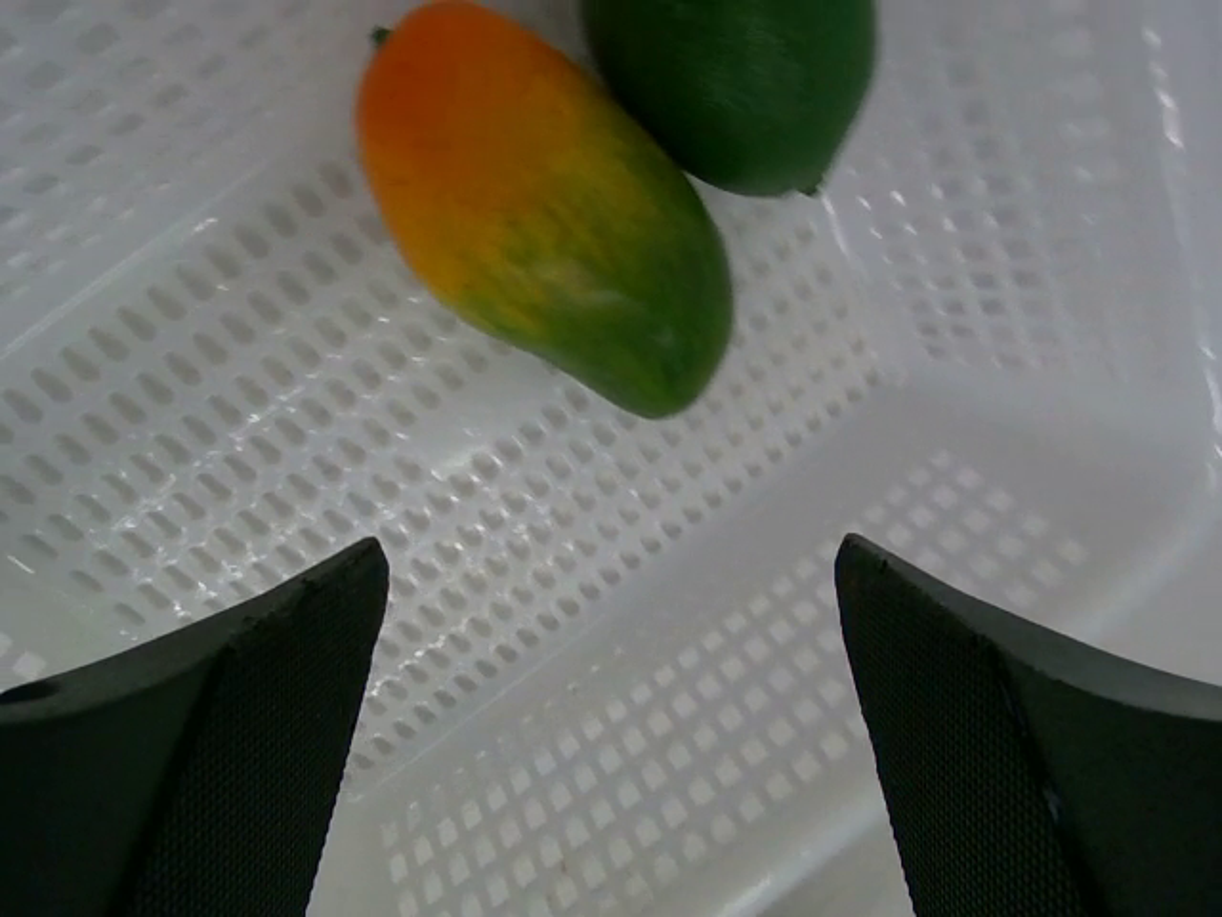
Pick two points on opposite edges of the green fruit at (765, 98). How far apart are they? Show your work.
Physical size ≈ 5.9 cm
Endpoints: (617, 98), (863, 98)
Size in the image = 863 - 617 = 246 px
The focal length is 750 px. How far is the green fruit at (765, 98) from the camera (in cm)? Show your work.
Distance from the camera = focal length × physical size / size in the image = 750 × 5.9 / 246 = 18.0 cm
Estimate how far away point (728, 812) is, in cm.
22.8
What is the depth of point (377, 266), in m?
0.214
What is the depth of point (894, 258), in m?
0.252
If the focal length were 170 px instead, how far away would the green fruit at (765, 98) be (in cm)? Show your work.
Distance from the camera = focal length × physical size / size in the image = 170 × 5.9 / 246 = 4.1 cm
